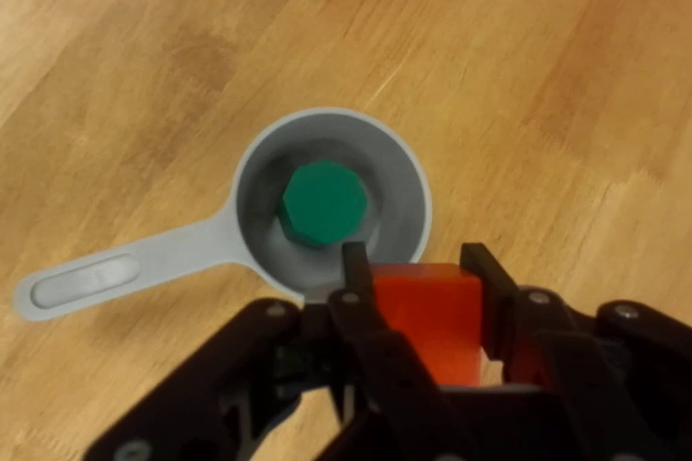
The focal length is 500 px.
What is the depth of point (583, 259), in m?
0.295
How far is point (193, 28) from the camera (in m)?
0.274
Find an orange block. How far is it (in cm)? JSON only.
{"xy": [427, 294], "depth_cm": 14.8}
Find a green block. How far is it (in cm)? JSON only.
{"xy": [321, 207], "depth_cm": 22.6}
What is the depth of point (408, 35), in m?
0.298
